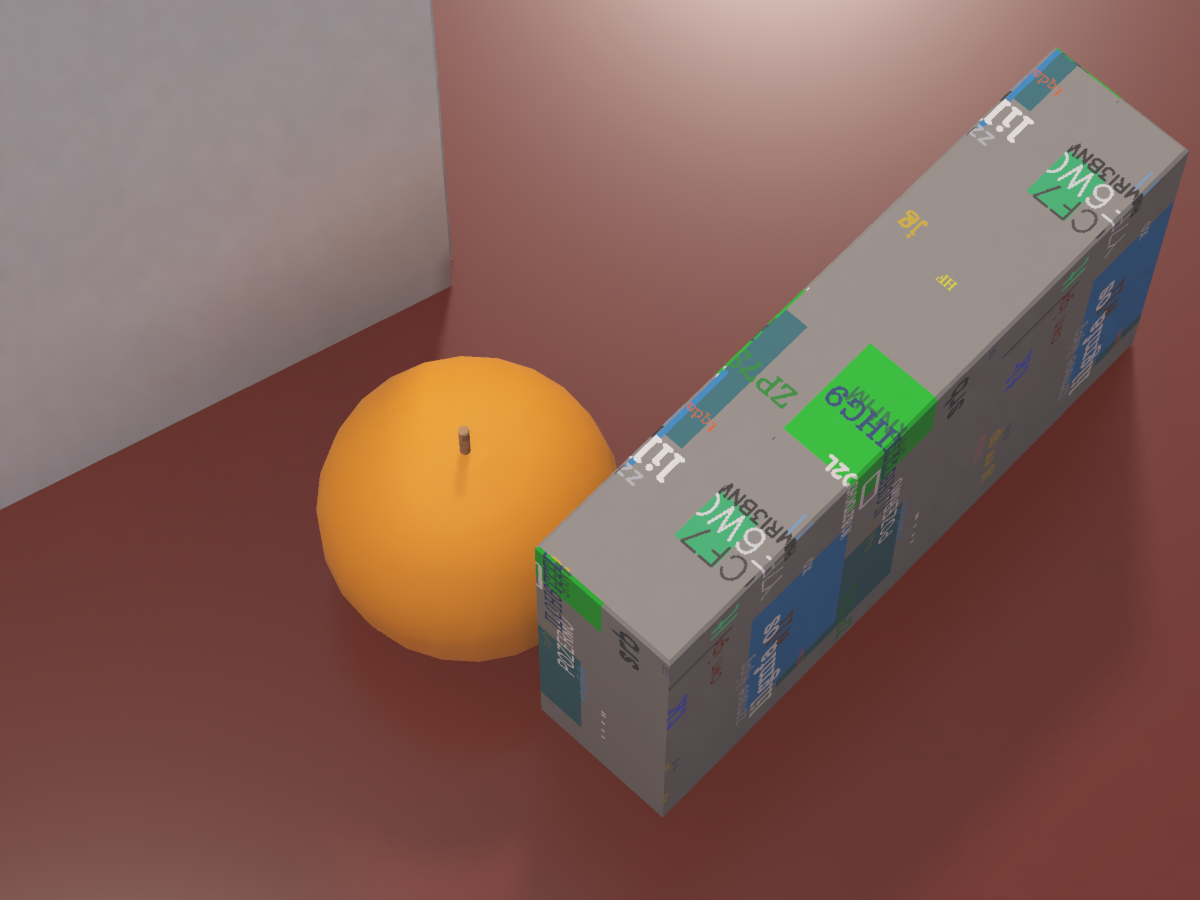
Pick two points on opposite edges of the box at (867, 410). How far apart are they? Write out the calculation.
True size ≈ 19.5 cm
Endpoints: (558, 723), (1152, 123)
Size in the image = √((1152 − 558)² + (723 − 123)²) = 844 px
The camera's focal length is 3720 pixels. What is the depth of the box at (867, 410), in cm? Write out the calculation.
Distance = focal length × true size / size in the image = 3720 × 19.5 / 844 = 85.9 cm
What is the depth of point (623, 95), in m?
0.947
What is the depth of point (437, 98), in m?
0.854
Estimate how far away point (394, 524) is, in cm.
83.3
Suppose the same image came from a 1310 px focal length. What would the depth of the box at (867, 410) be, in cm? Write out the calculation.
Distance = focal length × true size / size in the image = 1310 × 19.5 / 844 = 30.3 cm
